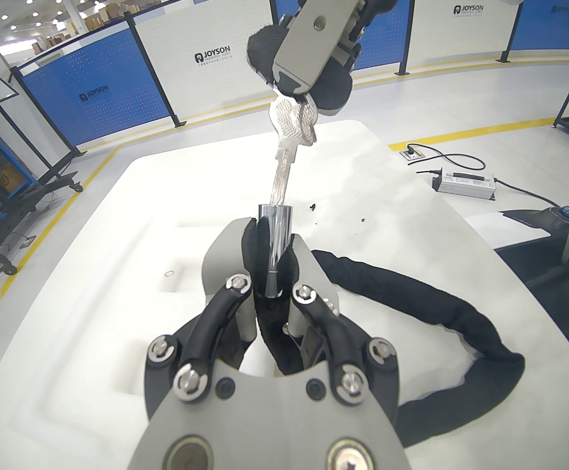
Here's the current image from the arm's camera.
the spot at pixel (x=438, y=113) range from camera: 176.1 cm
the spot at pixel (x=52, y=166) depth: 251.4 cm
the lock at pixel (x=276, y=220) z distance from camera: 11.0 cm
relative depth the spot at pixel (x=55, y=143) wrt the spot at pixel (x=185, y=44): 43.0 cm
